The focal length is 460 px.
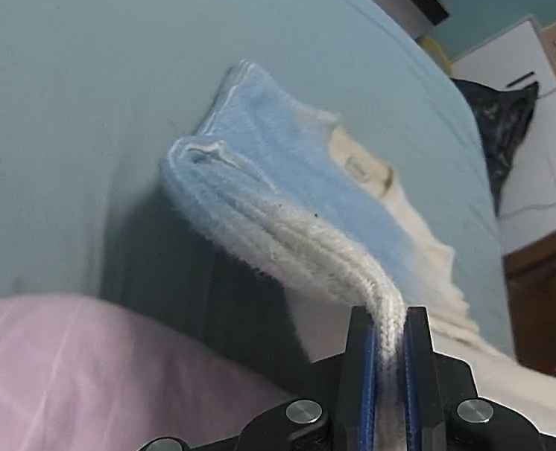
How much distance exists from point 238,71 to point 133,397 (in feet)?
1.42

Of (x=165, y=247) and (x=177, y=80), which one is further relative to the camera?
(x=177, y=80)

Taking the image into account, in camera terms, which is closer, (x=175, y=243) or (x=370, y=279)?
(x=370, y=279)

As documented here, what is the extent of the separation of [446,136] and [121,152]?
85.8cm

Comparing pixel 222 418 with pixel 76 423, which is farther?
pixel 222 418

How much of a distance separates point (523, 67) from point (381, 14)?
3.832 ft

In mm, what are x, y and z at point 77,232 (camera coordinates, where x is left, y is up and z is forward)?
(187, -9, 397)

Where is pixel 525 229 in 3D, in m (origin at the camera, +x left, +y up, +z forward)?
(-0.932, -0.026, 1.572)

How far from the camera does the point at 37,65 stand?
41.2 cm

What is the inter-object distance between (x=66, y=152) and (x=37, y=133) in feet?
0.12

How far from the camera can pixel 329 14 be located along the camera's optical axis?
870 mm

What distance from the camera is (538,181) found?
1.60 metres

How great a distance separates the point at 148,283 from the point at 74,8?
325 millimetres

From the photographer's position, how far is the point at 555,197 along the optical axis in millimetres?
1517

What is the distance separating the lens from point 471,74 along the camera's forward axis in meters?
2.06

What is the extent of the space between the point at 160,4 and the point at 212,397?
1.607 feet

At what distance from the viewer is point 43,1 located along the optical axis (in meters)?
0.43

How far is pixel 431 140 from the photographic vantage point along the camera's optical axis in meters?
0.99

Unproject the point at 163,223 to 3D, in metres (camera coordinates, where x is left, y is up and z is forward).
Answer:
(0.116, 0.001, 0.454)

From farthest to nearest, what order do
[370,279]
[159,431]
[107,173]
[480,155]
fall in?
1. [480,155]
2. [107,173]
3. [159,431]
4. [370,279]

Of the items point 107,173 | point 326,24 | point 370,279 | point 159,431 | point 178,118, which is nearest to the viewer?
point 370,279

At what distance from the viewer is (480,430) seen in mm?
68

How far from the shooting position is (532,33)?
6.054 feet
